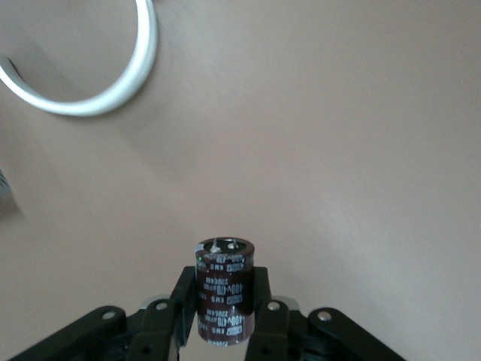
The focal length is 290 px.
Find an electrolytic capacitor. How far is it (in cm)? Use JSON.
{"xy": [224, 289], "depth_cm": 13.7}
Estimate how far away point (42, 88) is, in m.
0.298
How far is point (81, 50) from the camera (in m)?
0.291
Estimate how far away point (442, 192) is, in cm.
31.1
